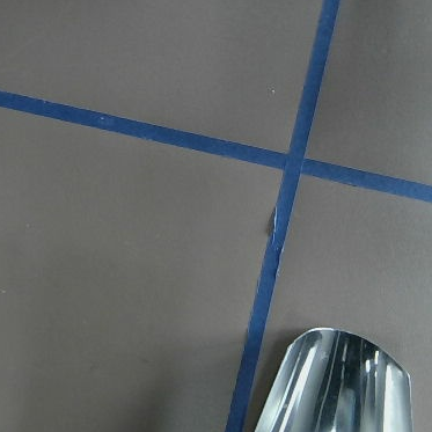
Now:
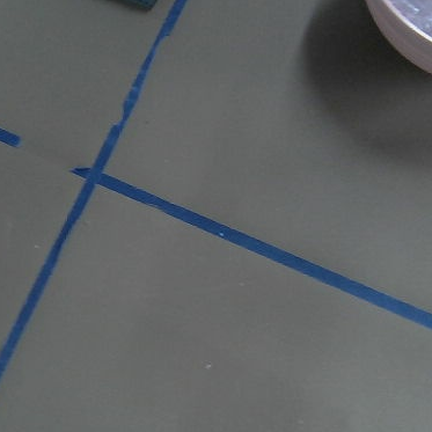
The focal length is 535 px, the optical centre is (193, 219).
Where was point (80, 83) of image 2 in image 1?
out of view
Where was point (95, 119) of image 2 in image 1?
out of view
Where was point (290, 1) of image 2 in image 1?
out of view
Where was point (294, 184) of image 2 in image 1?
out of view
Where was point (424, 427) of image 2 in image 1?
[100, 232]
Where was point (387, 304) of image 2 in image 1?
[45, 109]
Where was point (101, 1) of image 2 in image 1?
out of view
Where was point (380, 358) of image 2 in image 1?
[45, 169]
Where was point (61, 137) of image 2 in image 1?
out of view
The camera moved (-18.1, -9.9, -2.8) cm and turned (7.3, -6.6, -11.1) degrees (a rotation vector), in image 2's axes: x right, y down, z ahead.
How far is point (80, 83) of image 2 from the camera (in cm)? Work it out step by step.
Match in image 1: out of view, so can't triangulate
Depth: about 44.4 cm
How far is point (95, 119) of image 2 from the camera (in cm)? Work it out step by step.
Match in image 1: out of view, so can't triangulate
Depth: about 43.6 cm
